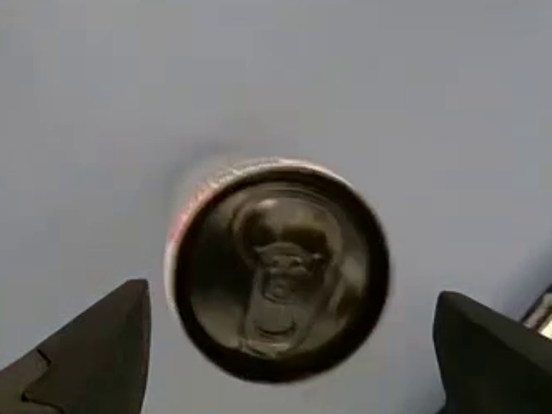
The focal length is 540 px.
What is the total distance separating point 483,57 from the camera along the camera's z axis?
28.3 cm

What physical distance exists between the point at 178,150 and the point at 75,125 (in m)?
0.05

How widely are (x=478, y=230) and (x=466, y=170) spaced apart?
0.108ft

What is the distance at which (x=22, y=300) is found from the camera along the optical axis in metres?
0.26

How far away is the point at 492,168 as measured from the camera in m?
0.29

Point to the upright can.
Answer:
(280, 270)

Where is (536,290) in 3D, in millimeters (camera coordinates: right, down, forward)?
(143, 46, 301)

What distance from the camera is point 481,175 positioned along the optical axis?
29.0 centimetres

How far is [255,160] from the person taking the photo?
0.27m

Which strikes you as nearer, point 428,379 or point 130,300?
point 130,300

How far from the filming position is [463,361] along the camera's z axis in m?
0.09

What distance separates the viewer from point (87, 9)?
24.9 centimetres

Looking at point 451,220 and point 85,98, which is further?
point 451,220

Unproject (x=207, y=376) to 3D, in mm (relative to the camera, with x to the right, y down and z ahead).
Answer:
(-36, 88, 277)

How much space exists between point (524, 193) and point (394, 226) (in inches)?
2.92

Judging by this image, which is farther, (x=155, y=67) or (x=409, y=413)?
(x=409, y=413)

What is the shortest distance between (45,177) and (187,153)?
0.223ft

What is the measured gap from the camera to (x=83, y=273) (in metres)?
0.26
